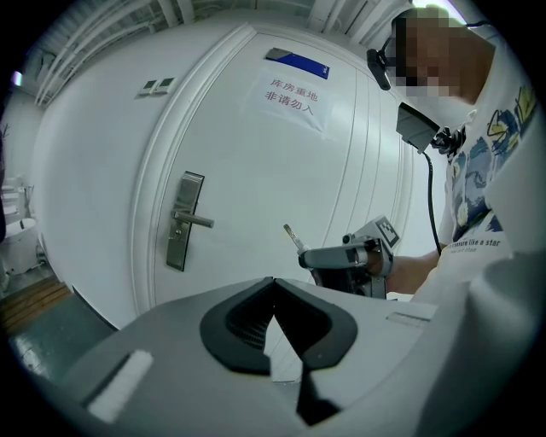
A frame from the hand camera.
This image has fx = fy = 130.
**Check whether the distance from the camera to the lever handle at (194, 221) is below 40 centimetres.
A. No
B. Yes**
B. Yes

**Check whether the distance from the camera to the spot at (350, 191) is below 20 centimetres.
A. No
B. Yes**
A. No

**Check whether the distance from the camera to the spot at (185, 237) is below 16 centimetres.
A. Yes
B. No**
B. No

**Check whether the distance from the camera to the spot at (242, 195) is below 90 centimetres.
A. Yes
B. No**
A. Yes

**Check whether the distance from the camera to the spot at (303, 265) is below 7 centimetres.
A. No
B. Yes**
A. No

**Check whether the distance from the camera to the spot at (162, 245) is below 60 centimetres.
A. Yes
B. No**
A. Yes

